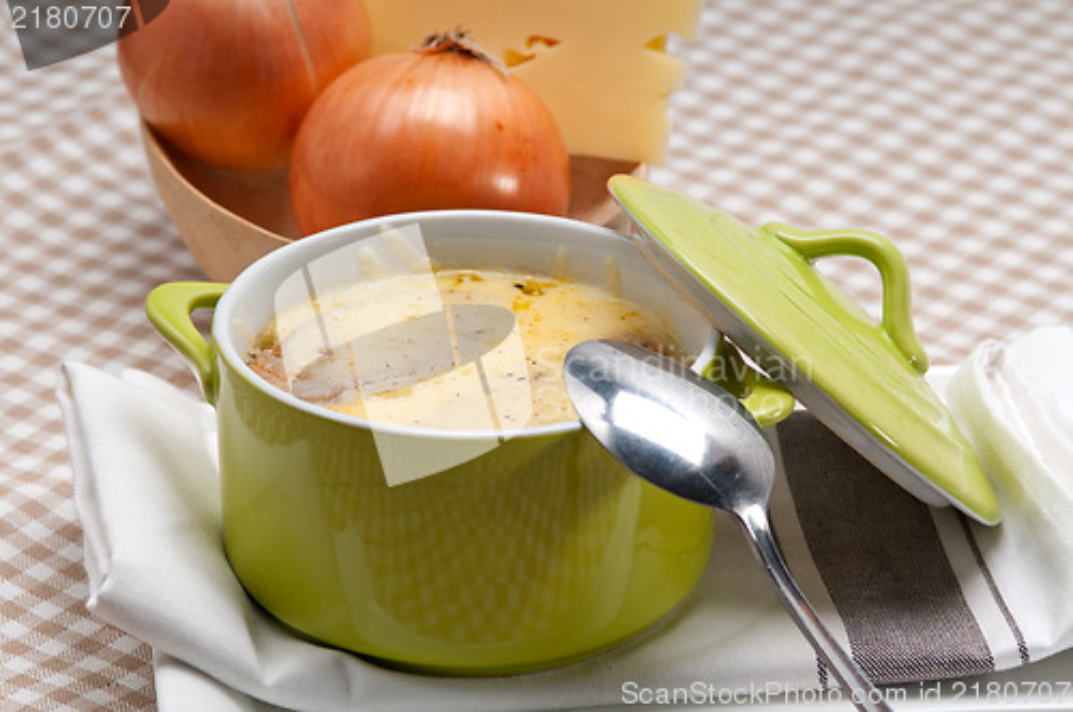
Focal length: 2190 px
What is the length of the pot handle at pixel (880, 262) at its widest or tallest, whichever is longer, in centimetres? approximately 5.2 centimeters
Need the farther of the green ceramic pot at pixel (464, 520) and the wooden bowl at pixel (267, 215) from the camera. the wooden bowl
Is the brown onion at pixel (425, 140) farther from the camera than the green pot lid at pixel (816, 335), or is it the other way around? the brown onion
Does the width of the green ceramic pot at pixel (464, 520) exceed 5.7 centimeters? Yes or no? yes
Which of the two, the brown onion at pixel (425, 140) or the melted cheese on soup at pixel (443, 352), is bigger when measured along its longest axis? the melted cheese on soup
